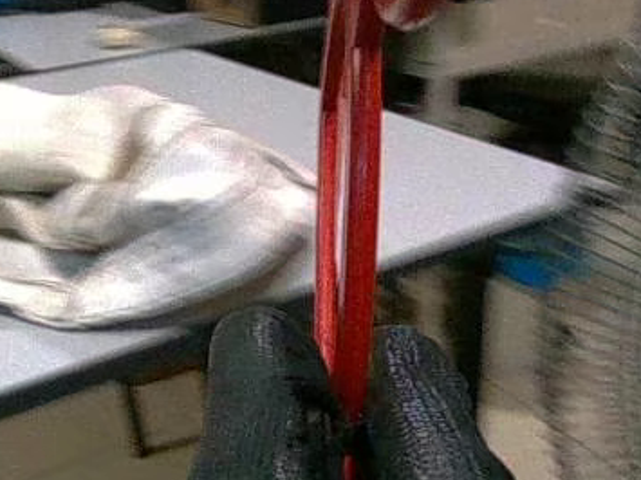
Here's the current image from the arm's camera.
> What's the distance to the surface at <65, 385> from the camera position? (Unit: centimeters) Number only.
32.3
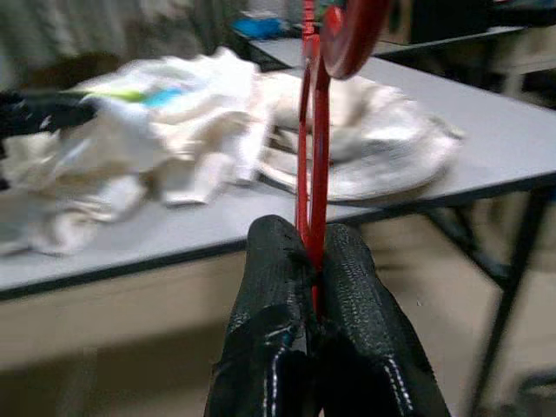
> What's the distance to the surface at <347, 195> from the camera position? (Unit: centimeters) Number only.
32.3
